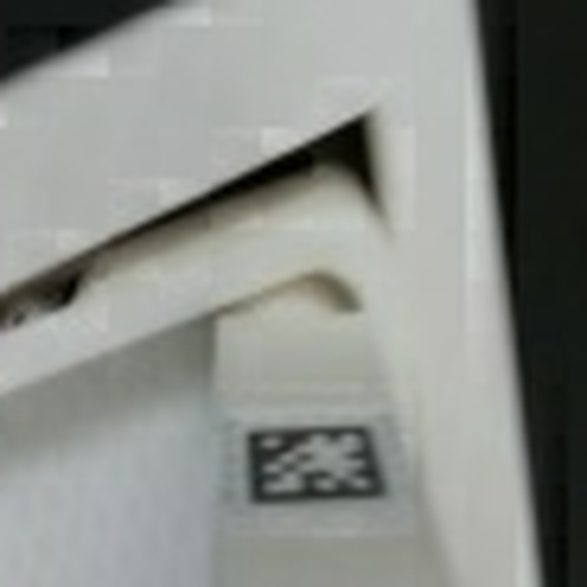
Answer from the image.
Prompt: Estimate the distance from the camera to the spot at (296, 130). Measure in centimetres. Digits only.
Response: 19.4

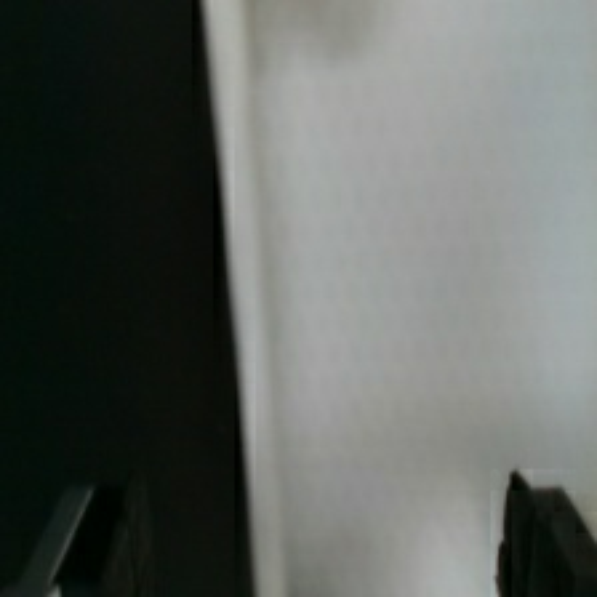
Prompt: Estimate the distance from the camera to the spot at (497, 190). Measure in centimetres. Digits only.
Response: 13.8

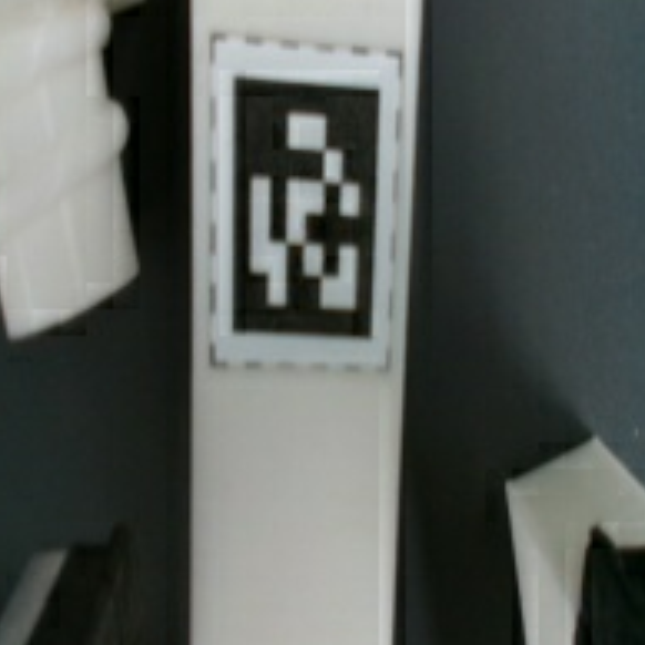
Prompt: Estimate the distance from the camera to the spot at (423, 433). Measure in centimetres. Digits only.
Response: 11.1

